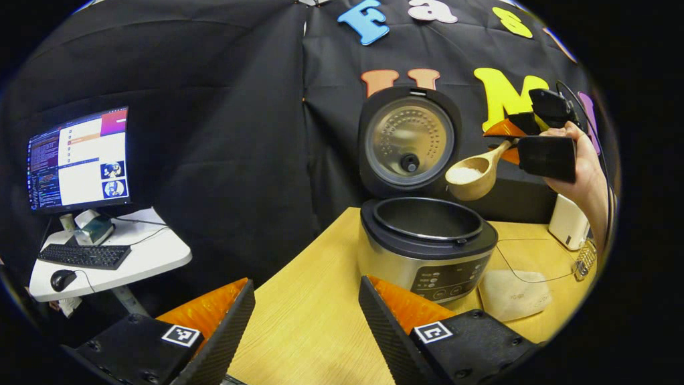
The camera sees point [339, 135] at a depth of 33.1 in.
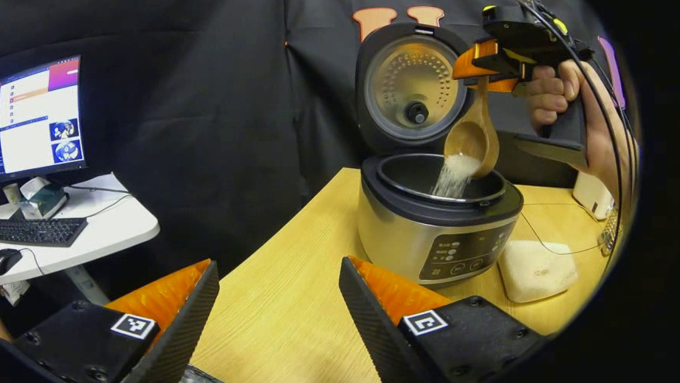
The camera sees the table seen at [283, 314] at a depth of 10.6 in.
